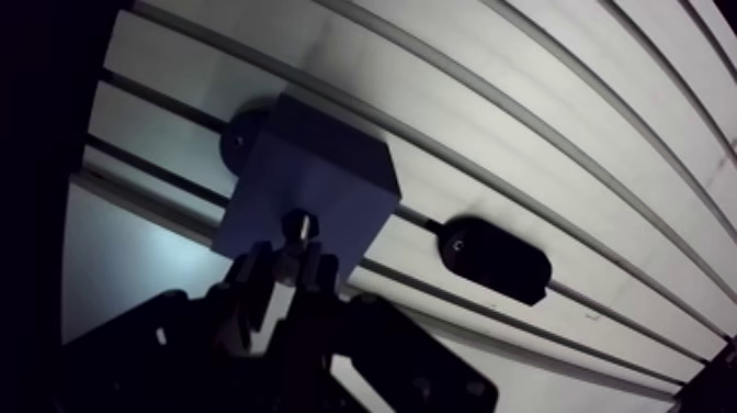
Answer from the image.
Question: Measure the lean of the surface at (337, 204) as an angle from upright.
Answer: 88°.

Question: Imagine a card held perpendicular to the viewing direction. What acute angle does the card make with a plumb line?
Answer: 60°.

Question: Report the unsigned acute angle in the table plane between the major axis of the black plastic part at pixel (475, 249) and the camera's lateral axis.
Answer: 28°.

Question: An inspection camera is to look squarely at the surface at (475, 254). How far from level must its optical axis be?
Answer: 81°.

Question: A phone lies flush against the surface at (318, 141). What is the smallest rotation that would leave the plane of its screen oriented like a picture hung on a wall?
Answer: 0°.

